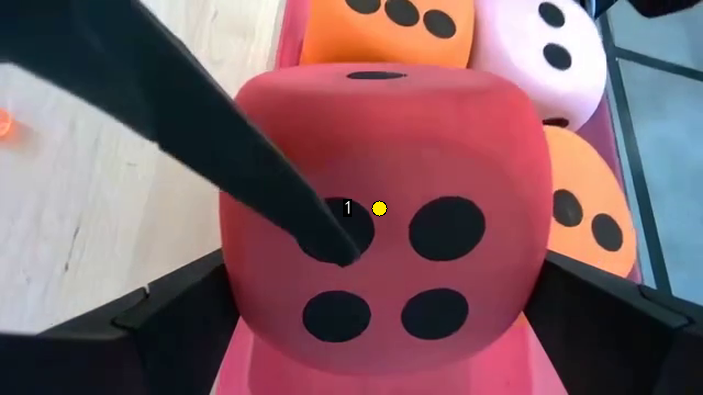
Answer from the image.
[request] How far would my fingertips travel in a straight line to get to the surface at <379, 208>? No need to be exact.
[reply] 39 millimetres
